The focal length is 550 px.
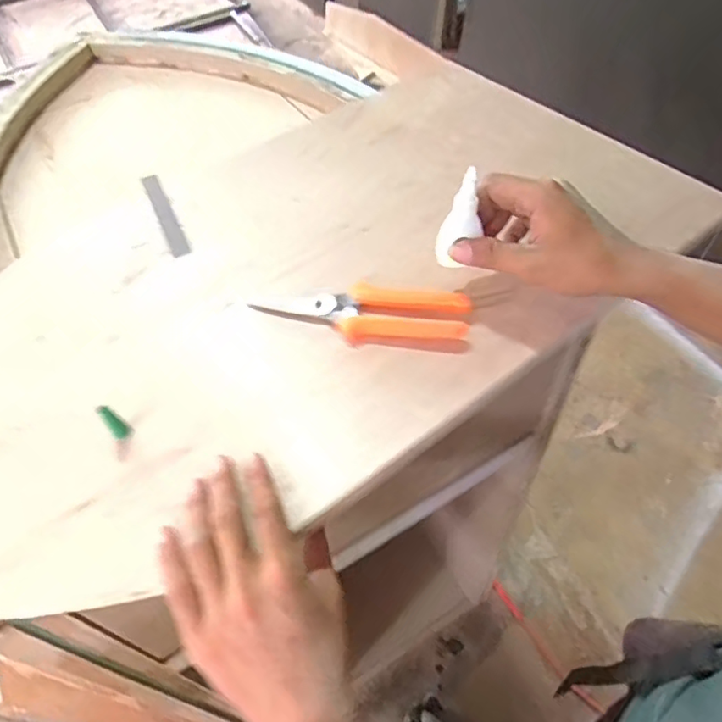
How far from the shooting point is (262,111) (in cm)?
82.9

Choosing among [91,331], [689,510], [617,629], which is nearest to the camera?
[91,331]

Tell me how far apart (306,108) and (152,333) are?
52.2 cm

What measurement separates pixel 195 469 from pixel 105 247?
0.961 feet

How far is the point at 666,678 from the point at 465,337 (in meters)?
0.346

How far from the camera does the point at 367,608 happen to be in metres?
1.444

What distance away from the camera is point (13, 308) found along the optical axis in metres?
0.519

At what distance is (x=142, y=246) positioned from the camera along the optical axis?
1.787 ft

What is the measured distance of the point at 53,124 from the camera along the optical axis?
85.4cm

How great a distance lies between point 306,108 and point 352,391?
0.581 metres

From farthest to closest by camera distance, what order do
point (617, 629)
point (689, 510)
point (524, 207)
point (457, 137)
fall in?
point (689, 510)
point (617, 629)
point (457, 137)
point (524, 207)

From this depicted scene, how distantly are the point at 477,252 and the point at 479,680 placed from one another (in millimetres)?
1349

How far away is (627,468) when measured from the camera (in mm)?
1696

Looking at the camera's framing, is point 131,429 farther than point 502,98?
No

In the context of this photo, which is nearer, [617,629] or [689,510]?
[617,629]

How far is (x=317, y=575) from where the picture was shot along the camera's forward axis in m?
0.363

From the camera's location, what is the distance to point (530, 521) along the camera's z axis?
161.3 centimetres

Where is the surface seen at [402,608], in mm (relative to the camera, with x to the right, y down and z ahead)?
(111, 652, 1460)

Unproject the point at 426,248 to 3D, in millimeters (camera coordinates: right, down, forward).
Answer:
(63, -108, 530)

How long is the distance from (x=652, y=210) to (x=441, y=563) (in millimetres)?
1184

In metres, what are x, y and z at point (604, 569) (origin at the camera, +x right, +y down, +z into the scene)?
(0.676, 0.577, 1.534)

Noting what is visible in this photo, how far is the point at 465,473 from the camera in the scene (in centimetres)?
66.4

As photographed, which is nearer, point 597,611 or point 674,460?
point 597,611
